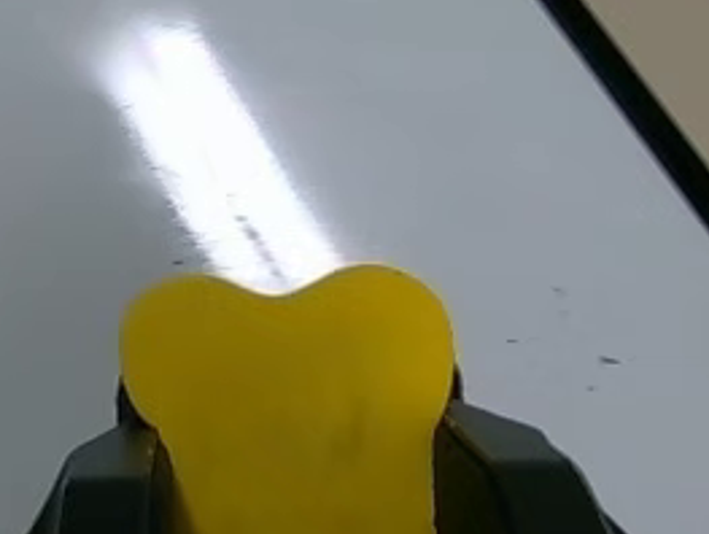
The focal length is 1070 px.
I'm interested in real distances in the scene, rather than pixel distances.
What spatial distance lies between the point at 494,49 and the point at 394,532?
76 mm

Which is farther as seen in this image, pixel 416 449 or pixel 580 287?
pixel 580 287

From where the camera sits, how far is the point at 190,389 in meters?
0.094

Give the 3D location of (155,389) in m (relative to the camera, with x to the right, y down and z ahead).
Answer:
(-0.018, 0.011, 0.094)

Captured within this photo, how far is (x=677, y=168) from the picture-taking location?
0.147 meters

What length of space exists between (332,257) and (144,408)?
48 mm

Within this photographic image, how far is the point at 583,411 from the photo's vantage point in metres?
0.130

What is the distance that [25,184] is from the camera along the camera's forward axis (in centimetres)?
13.7

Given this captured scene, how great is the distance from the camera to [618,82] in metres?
0.151

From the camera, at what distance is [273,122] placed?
0.142 metres

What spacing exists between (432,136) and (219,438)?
6.2 cm

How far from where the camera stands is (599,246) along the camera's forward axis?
5.40 inches

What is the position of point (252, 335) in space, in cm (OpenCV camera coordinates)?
(-0.9, 0.6, 9.6)

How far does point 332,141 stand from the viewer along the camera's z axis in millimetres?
141

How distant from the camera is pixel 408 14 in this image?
0.147 metres

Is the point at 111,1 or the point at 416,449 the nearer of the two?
the point at 416,449

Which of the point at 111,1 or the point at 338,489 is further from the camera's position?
the point at 111,1

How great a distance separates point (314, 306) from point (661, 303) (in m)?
0.055

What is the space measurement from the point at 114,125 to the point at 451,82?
0.044 meters

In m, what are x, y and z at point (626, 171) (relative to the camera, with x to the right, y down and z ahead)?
(0.034, -0.012, 0.141)
